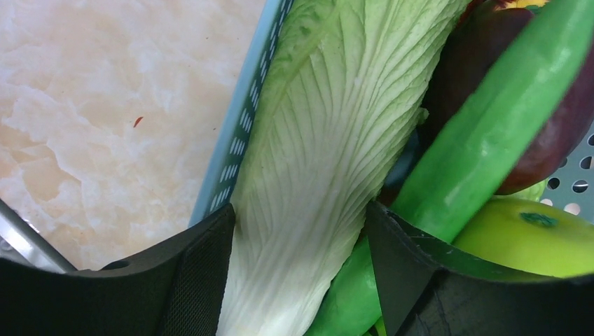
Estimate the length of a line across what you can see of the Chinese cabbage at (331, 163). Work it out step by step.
Physical size ≈ 6.4 cm
Opposite edges: (251, 134), (381, 182)
Size in the image = √((381 − 251)² + (182 − 134)²) = 139 px
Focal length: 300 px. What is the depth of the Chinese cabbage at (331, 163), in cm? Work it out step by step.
Depth = focal length × physical size / size in the image = 300 × 6.4 / 139 = 13.8 cm
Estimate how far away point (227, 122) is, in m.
0.135
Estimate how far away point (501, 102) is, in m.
0.100
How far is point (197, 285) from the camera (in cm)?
9.3
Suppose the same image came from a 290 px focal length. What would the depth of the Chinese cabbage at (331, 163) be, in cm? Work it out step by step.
Depth = focal length × physical size / size in the image = 290 × 6.4 / 139 = 13.4 cm
